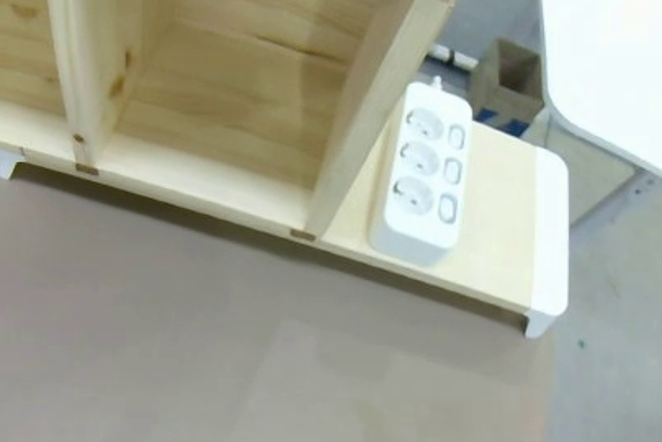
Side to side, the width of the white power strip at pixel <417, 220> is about 2.8 inches.
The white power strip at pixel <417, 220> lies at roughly 19.2 inches from the camera.
